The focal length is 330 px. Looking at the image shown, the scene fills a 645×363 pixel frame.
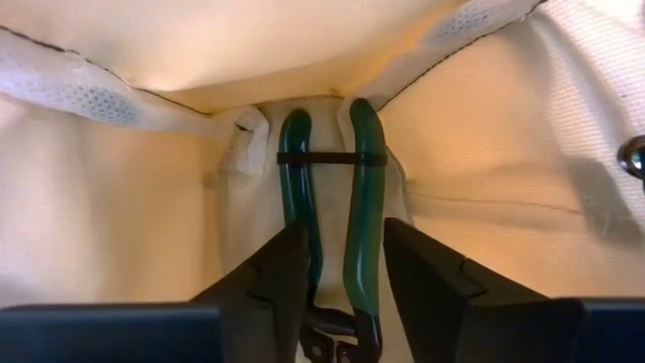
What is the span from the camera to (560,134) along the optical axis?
61mm

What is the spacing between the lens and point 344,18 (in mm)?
68

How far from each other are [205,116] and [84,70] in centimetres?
5.8

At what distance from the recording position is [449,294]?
0.217ft

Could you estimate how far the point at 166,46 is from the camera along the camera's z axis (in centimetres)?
6.6

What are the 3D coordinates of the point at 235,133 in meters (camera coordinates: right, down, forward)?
(-0.039, -0.021, 0.150)

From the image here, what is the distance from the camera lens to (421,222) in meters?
0.134

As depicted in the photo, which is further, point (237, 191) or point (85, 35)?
point (237, 191)

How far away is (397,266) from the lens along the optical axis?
94 mm

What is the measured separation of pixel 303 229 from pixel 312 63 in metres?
0.048

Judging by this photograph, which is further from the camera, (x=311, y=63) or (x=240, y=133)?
(x=240, y=133)

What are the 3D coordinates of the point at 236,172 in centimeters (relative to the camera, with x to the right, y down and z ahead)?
(-3.9, -0.3, 15.2)

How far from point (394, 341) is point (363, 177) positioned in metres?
0.078

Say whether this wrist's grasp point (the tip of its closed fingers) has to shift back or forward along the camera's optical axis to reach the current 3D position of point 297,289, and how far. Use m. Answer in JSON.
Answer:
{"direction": "back", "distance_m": 0.026}

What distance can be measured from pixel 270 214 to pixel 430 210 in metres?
0.073

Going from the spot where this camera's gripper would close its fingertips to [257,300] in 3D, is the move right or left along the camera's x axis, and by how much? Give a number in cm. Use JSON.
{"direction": "left", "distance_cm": 2.2}

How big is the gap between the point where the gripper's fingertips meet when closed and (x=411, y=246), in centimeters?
2.8

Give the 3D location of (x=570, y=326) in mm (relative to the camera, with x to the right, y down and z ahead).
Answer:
(30, 18, 39)

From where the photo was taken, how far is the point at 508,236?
0.281 feet

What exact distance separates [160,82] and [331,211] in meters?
0.098

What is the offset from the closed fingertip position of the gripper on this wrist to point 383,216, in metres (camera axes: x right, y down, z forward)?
(0.018, -0.002, 0.039)

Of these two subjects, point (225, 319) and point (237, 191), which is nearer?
point (225, 319)

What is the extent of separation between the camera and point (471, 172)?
92mm

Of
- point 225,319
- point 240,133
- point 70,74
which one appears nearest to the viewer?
point 225,319

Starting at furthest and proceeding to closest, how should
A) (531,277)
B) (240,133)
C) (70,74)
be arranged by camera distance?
(240,133) > (531,277) > (70,74)

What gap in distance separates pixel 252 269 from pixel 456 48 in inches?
2.61

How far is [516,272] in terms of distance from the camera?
0.086 metres
